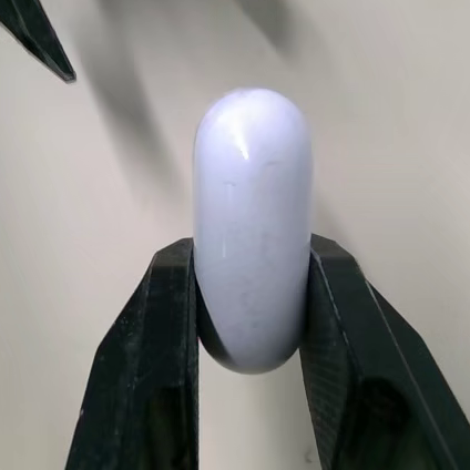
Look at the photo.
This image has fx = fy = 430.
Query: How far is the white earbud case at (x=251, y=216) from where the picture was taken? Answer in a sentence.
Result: From where the picture was taken, the white earbud case at (x=251, y=216) is about 68 mm away.
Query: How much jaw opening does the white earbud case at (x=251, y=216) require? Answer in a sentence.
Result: The breadth of the white earbud case at (x=251, y=216) is about 20 mm.
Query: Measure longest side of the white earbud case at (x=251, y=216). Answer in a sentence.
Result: The longest side of the white earbud case at (x=251, y=216) is approximately 49 mm.
